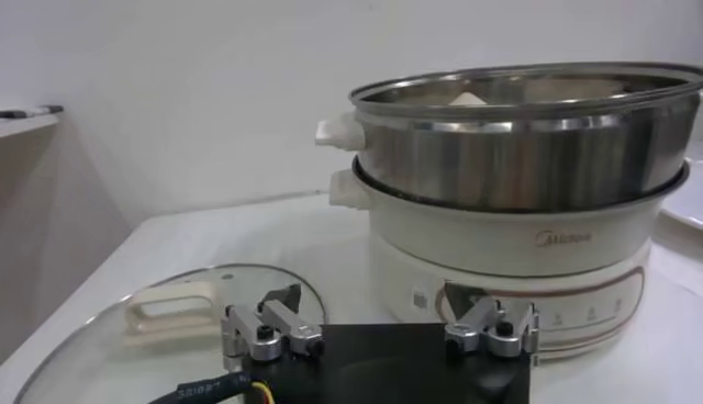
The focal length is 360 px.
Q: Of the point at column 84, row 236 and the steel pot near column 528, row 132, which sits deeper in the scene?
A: point at column 84, row 236
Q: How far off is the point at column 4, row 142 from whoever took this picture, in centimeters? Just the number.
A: 62
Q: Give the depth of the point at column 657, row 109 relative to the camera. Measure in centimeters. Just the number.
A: 22
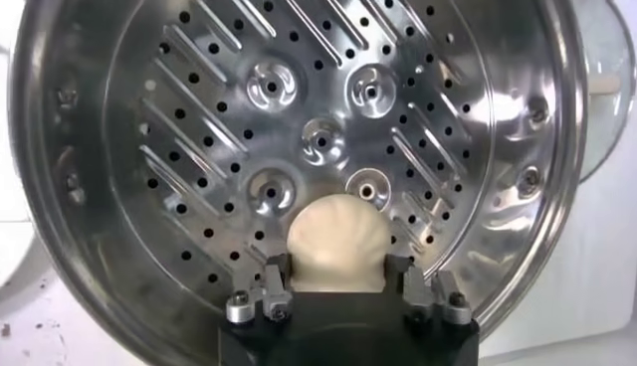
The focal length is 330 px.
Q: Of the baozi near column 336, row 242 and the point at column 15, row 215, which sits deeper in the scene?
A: point at column 15, row 215
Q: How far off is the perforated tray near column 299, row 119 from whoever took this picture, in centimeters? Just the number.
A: 23
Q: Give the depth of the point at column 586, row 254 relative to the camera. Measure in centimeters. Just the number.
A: 49
